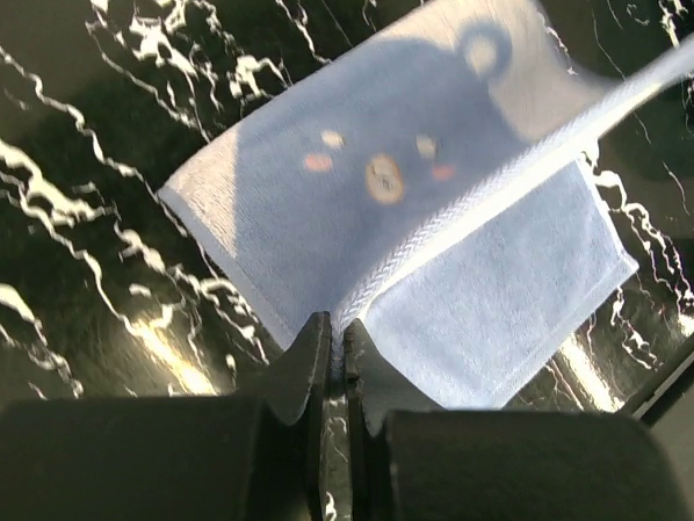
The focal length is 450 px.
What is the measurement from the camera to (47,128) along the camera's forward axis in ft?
0.780

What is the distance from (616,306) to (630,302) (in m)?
0.015

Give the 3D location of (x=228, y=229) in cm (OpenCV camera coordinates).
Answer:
(-6.8, -1.8, 25.9)

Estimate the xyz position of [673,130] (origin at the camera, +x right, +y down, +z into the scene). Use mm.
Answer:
(266, -106, 368)

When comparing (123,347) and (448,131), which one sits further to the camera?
(448,131)

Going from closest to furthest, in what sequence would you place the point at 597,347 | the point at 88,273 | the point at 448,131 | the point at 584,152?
the point at 88,273, the point at 448,131, the point at 584,152, the point at 597,347

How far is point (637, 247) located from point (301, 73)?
0.301 meters

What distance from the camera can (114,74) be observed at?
24.5 cm

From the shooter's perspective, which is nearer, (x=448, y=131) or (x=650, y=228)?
(x=448, y=131)

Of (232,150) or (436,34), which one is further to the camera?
(436,34)

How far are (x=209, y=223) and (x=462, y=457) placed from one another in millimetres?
241

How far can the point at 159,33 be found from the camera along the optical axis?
24.9 cm

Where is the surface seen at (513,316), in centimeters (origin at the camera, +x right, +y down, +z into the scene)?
(12.3, 4.1, 33.3)

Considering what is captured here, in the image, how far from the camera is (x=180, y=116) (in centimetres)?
25.7

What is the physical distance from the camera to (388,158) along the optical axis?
10.74 inches

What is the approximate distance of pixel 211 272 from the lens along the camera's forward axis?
270 millimetres

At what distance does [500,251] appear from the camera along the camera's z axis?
323 mm

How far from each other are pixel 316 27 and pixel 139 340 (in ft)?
0.703

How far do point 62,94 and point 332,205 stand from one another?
0.155 meters

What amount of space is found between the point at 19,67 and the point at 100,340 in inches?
5.88

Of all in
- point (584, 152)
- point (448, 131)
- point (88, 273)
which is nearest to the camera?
point (88, 273)

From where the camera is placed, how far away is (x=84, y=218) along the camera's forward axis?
0.247m

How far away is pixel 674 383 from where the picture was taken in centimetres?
40.1
